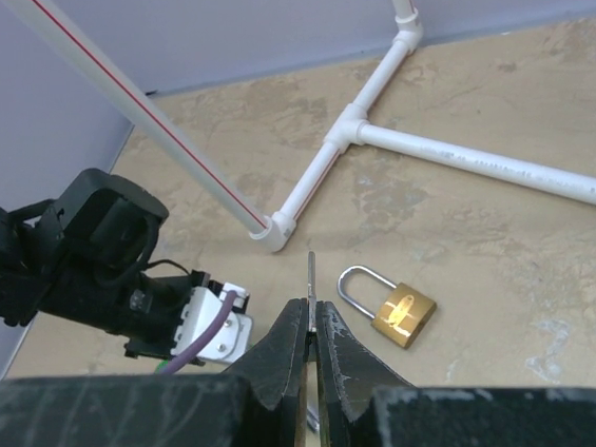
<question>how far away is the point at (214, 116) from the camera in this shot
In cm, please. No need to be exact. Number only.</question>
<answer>83</answer>
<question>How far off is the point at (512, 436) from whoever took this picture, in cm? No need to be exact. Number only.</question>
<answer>3</answer>
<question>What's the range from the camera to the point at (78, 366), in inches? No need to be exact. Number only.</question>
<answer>26</answer>
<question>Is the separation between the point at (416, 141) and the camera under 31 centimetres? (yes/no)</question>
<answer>no</answer>
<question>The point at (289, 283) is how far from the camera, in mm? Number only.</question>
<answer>566</answer>
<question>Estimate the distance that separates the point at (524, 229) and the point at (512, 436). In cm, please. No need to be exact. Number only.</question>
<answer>49</answer>
